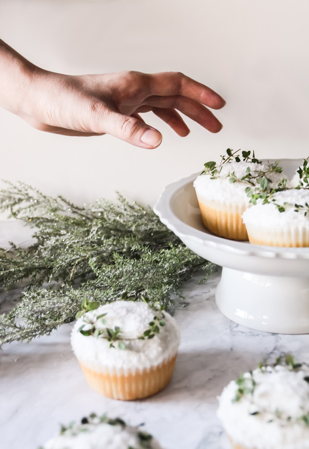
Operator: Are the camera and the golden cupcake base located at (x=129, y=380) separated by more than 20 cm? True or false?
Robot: True
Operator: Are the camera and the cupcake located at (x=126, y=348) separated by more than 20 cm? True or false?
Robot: True
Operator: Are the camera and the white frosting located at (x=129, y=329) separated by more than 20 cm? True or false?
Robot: True
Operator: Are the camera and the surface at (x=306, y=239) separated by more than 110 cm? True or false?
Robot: False
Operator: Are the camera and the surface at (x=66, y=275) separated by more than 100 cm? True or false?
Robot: False
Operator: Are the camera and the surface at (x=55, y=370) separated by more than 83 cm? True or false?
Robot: False
